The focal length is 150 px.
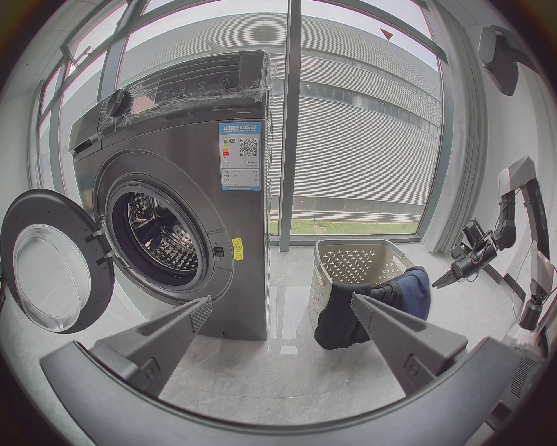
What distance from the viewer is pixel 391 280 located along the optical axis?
0.402 m

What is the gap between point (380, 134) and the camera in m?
0.838

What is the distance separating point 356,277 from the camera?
66.5 centimetres

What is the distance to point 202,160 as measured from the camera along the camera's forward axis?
0.220 metres

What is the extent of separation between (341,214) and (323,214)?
0.511ft

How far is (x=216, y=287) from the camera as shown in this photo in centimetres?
35.5

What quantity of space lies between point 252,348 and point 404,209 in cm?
156.4

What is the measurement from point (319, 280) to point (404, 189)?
1.218 metres

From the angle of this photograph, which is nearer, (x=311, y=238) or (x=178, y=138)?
(x=178, y=138)

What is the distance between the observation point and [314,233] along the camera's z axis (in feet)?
3.875

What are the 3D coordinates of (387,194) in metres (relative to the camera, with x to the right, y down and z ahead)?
(0.898, -0.233, 1.064)

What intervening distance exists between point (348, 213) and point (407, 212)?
66.7cm

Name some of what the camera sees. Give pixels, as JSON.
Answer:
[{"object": "steel drum", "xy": [162, 233]}]

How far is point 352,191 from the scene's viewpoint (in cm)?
104.2

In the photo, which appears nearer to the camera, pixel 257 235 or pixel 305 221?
pixel 257 235

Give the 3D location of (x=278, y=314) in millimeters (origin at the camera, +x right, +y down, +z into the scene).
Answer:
(-2, 423, 632)

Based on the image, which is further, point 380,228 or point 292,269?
point 380,228

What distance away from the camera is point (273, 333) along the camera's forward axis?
0.546m
